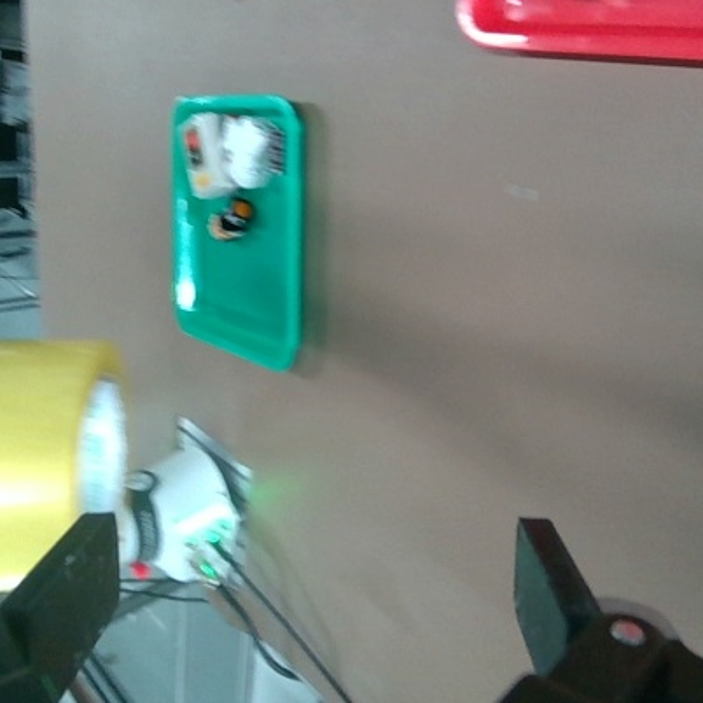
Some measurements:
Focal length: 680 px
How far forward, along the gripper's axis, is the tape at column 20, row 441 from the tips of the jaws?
About 3 in.
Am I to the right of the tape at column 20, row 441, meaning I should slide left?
Yes.
